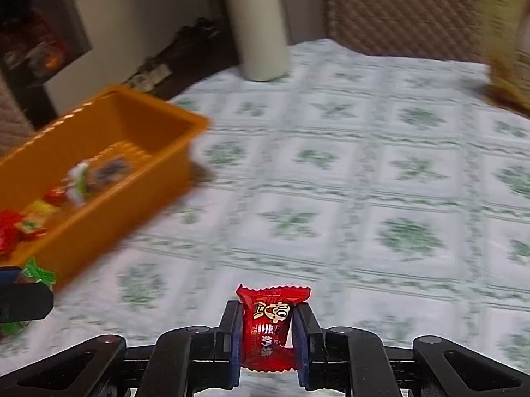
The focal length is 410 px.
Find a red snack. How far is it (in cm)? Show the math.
Position in the image: (266, 308)
Opposite edges: (271, 371), (273, 287)
Span in pixels = sqrt((273 - 271)**2 + (371 - 287)**2) = 84 px
True span ~ 3.0 cm
Distance from the camera = focal length * true span / span in pixels = 410 * 3.0 / 84 = 14.6 cm
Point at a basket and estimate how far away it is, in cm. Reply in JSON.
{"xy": [136, 126], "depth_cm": 45.1}
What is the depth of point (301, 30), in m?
1.352
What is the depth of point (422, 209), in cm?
32.0
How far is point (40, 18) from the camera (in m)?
1.749
